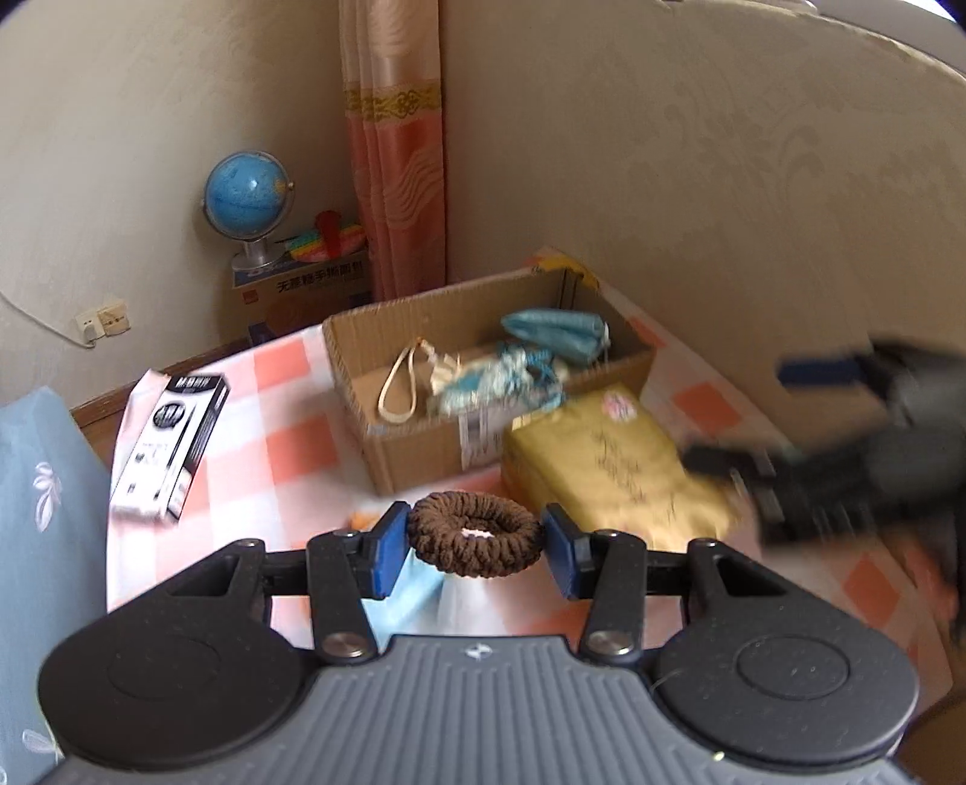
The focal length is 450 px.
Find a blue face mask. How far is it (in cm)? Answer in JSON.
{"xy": [575, 336], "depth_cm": 35.4}
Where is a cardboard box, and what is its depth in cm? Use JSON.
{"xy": [457, 317], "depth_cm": 38.7}
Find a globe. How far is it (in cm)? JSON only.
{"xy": [246, 192], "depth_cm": 79.8}
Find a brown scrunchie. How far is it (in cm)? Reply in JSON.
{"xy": [441, 516], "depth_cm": 14.2}
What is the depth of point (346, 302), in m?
1.043
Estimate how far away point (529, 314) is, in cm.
36.9
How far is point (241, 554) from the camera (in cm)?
8.3
